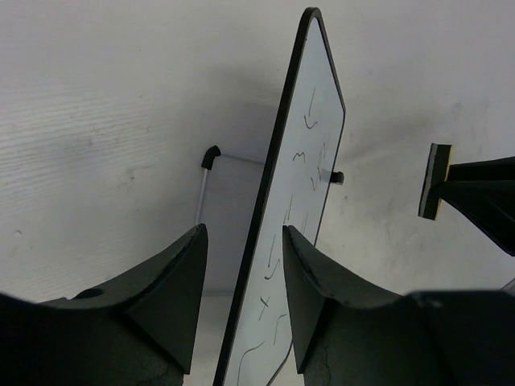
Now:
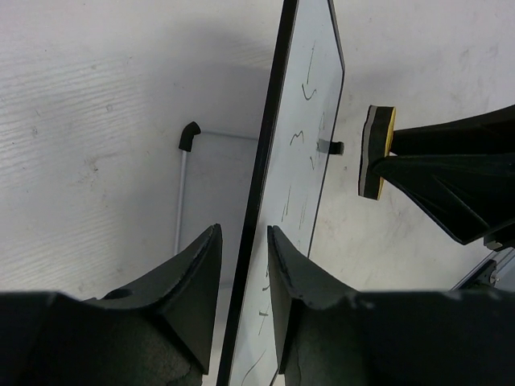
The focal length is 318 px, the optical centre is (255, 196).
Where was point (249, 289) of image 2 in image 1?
[253, 268]
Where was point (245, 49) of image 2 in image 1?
[262, 90]
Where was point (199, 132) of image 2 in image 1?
[219, 154]
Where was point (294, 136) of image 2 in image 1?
[296, 154]
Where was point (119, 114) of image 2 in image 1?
[156, 135]
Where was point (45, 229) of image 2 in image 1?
[86, 223]
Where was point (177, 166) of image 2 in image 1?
[199, 181]
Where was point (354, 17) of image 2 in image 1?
[355, 69]
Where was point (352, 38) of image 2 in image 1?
[354, 86]
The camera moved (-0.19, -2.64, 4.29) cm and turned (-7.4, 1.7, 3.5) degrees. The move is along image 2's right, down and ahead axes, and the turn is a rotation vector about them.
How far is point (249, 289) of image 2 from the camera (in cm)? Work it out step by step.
In image 1: (253, 268)
Lens distortion: small
Corrected for the turn = (253, 268) rotated by (7.4, -1.7, -3.5) degrees = (247, 226)
Shift in y = 226 − 289 = -63 px
Pixels from centre = 226 − 196 = 30 px
Depth = (focal length × move down − pixels from centre × move ahead) ÷ shift = (318 × (-2.64) − 30 × 4.29) ÷ (-63) = (-839.52 − 128.7) ÷ (-63) = -968.22 ÷ (-63) = 15.4 cm
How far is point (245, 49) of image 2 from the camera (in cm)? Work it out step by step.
In image 1: (262, 90)
Lens distortion: small
Corrected for the turn = (262, 90) rotated by (7.4, -1.7, -3.5) degrees = (245, 42)
Shift in y = 42 − 49 = -7 px, too small to triangulate
Estimated depth ≈ 28.4 cm
